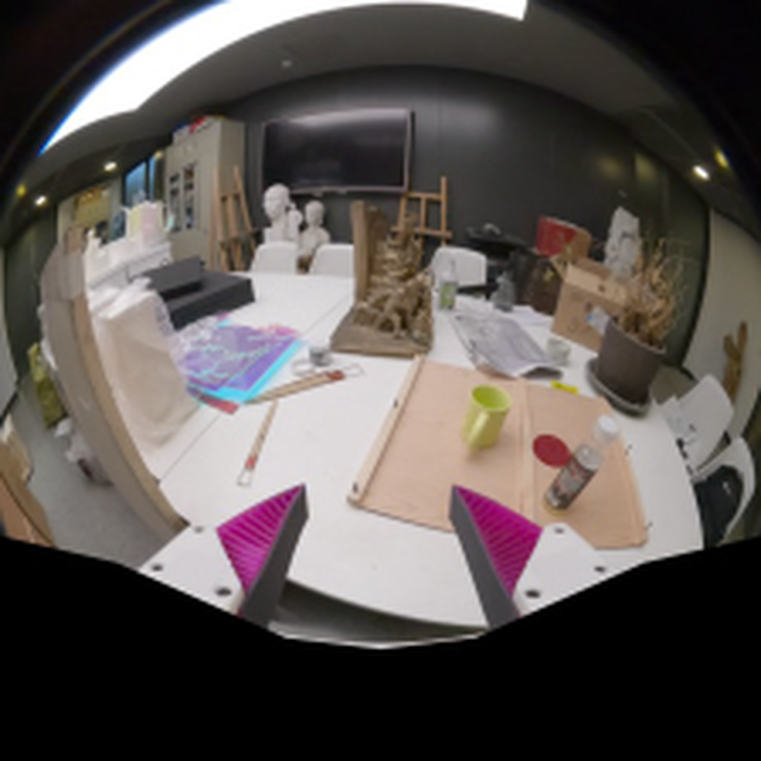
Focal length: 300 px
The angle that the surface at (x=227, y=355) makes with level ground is 1 degree.
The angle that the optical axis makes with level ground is 35 degrees.
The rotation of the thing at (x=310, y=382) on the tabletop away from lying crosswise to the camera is 31 degrees.
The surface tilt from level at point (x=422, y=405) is 0 degrees.
